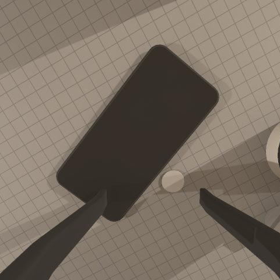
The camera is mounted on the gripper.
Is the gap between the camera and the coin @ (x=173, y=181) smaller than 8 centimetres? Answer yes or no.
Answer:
No
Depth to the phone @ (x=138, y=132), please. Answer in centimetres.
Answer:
Around 16.4 centimetres
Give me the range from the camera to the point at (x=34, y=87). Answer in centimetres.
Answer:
Around 16.8 centimetres
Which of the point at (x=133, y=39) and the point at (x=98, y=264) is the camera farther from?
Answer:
The point at (x=98, y=264)
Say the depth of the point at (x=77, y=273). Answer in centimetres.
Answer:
Around 19.0 centimetres
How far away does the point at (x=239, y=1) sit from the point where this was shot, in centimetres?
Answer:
Around 15.9 centimetres
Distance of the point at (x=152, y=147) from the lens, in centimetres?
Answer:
Around 16.6 centimetres
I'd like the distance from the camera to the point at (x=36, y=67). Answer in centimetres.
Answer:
Around 16.6 centimetres
